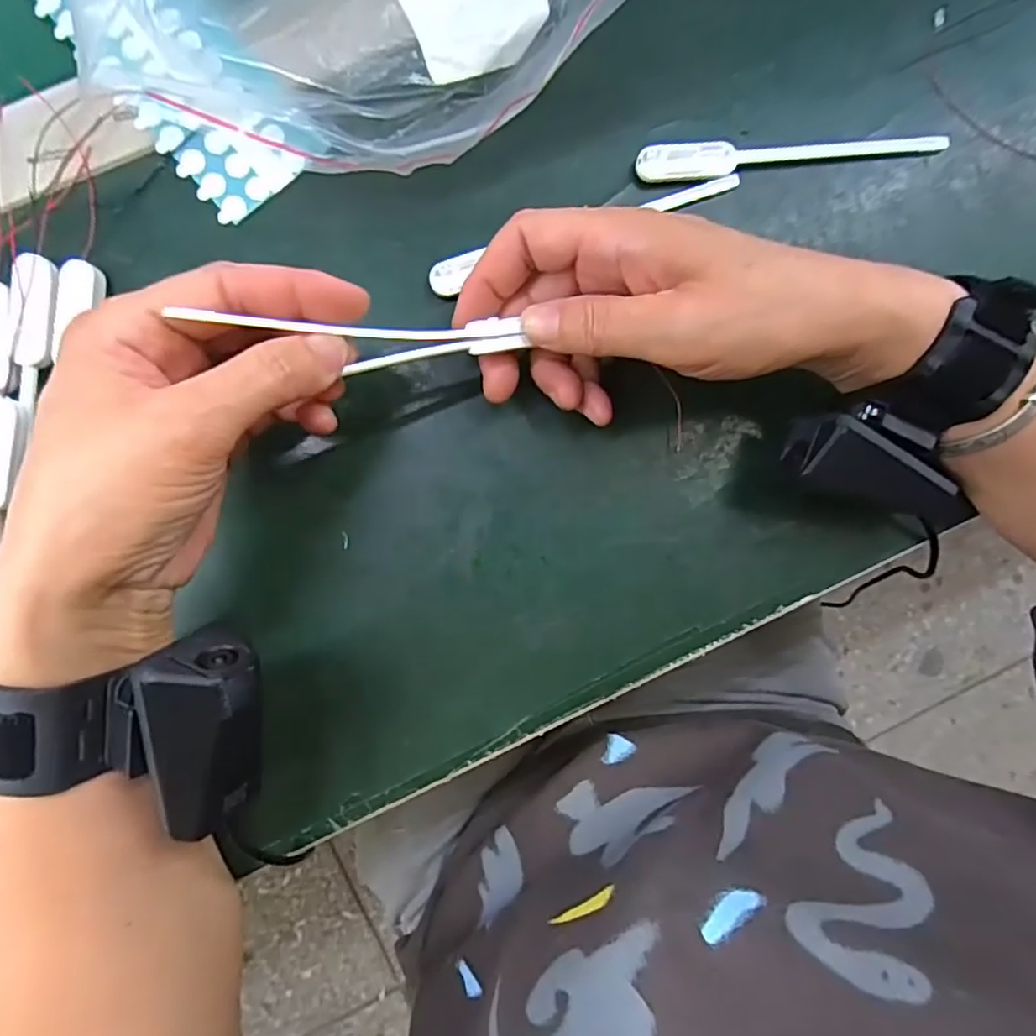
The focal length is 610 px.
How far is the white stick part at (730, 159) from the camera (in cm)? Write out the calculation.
Edges: (635, 165), (949, 143)
Physical span ≈ 14.3 cm
Span in the image = √((949 − 635)² + (165 − 143)²) = 315 px
Distance from the camera = focal length × physical span ÷ span in the image = 610 × 14.3 ÷ 315 = 27.7 cm
